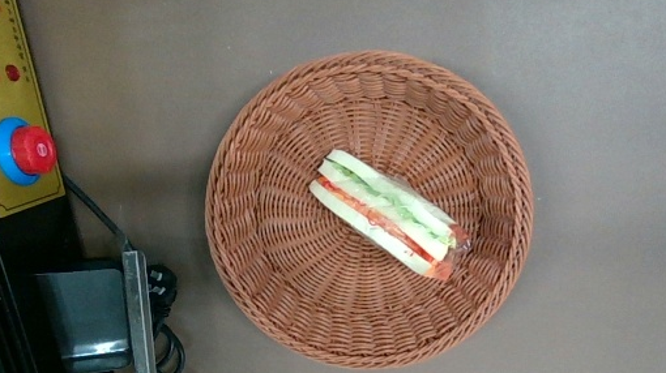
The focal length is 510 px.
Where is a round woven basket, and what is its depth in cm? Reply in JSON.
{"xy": [264, 269], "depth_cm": 51.3}
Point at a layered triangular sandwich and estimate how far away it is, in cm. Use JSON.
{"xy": [388, 211], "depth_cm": 41.4}
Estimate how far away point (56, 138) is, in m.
0.500
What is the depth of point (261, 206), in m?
0.499
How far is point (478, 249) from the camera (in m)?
0.496
